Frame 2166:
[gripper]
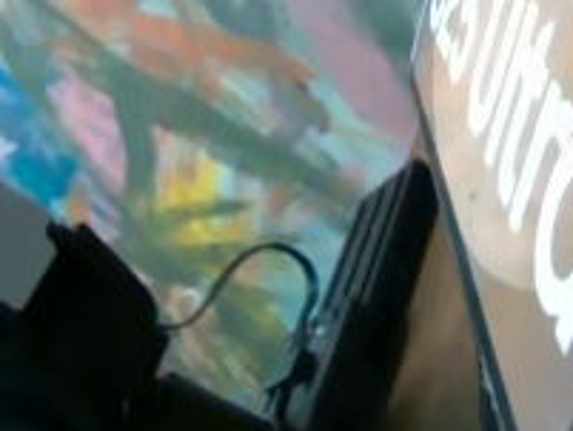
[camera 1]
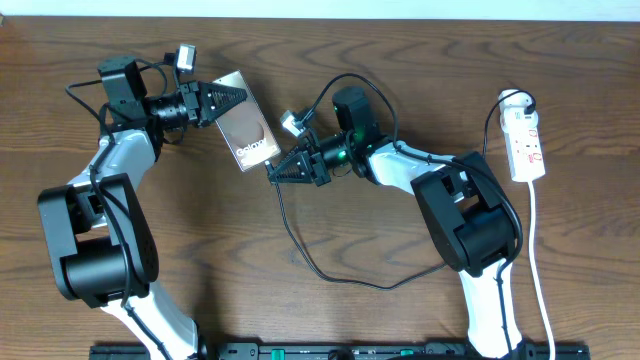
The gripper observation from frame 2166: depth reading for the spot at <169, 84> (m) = 1.2
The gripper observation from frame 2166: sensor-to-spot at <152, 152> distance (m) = 1.3
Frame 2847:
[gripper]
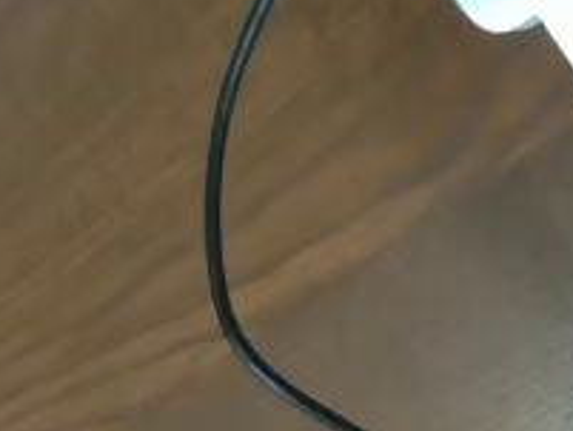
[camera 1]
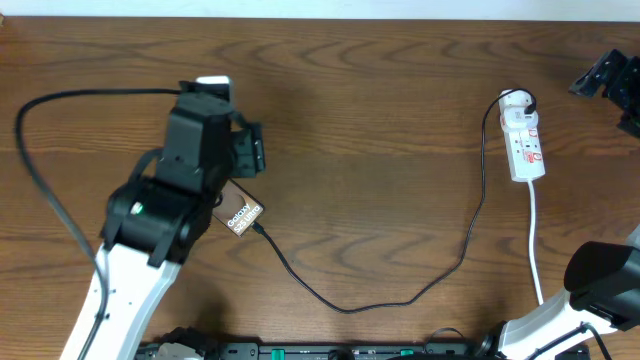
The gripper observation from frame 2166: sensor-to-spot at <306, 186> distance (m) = 1.2
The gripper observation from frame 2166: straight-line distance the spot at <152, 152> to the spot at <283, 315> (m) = 0.3
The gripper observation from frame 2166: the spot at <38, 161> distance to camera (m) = 1.4
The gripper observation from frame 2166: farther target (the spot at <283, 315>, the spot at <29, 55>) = spot at <283, 315>
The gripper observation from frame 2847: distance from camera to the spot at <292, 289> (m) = 0.4
